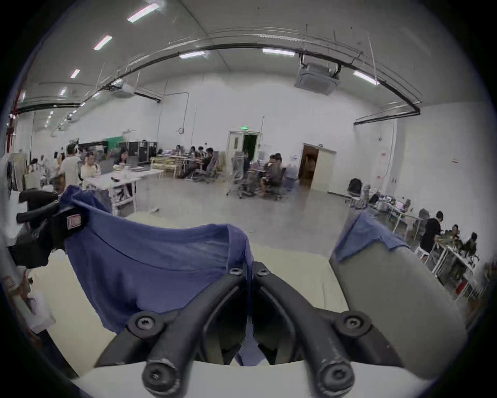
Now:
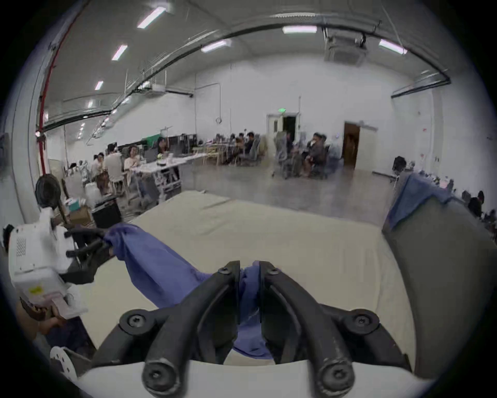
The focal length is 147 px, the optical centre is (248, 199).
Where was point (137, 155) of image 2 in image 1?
[93, 165]
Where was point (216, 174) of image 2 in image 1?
[171, 189]
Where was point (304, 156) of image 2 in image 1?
[260, 177]
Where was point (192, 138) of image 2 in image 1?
[152, 146]
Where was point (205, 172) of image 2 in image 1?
[160, 186]
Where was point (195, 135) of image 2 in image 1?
[155, 143]
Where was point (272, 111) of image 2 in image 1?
[234, 128]
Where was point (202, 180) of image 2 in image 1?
[155, 195]
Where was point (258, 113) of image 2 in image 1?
[221, 127]
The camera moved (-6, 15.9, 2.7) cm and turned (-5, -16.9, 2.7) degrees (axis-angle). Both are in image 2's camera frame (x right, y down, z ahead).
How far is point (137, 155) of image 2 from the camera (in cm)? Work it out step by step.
Match in image 1: (93, 165)
Lens distortion: too large to triangulate
Depth ~ 185.0 cm
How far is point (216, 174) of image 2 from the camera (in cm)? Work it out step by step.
Match in image 1: (171, 189)
Lens distortion: too large to triangulate
Depth ~ 426.3 cm
